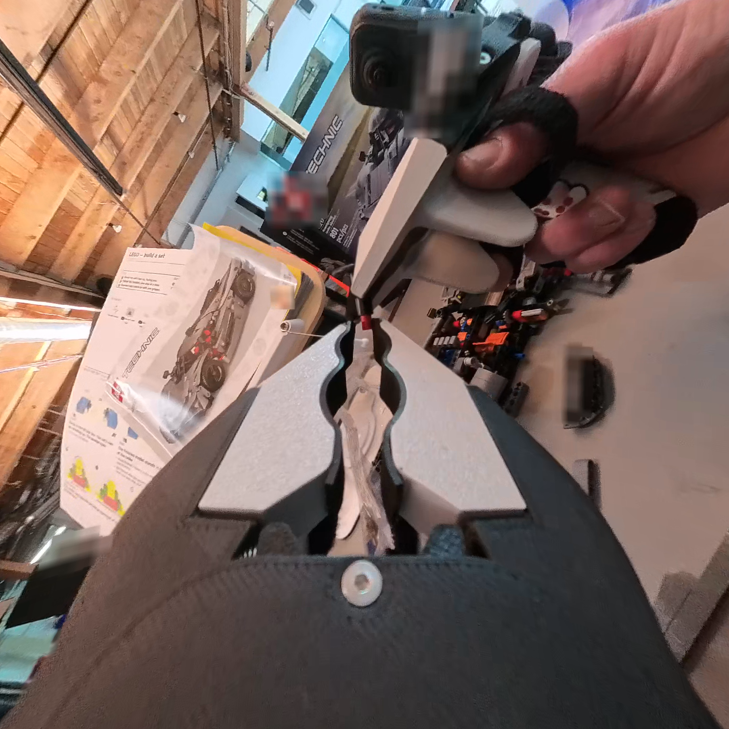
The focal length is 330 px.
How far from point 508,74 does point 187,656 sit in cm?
19.7

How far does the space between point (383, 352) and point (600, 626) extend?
83mm

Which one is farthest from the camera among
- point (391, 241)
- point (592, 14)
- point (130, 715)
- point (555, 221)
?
point (592, 14)

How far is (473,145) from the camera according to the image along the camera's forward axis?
0.413ft

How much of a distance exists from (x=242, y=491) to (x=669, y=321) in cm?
26.0

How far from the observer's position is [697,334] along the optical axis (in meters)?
0.19

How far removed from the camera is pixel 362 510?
1.217 feet

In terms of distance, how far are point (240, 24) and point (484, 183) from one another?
673.8cm

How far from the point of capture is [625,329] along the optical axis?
22.4cm

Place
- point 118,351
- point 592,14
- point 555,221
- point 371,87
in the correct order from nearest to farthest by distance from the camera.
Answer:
point 555,221 < point 371,87 < point 592,14 < point 118,351

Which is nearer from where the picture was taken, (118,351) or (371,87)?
(371,87)

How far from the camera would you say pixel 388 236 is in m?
0.12

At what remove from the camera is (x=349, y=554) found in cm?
37.7

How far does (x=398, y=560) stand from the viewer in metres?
0.05

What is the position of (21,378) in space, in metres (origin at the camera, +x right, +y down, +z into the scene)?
(-4.716, 0.186, 4.495)

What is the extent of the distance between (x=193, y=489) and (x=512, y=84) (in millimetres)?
189

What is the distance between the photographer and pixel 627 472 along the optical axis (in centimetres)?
18.7

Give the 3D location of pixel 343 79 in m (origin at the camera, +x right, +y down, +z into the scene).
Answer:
(-0.032, -0.448, 0.501)

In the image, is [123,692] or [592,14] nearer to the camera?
[123,692]

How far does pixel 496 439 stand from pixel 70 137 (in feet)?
14.97

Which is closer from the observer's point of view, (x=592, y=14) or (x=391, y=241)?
(x=391, y=241)

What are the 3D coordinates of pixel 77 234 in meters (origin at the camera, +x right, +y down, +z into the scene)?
(-4.050, -1.837, 4.557)

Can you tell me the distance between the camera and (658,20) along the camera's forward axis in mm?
113
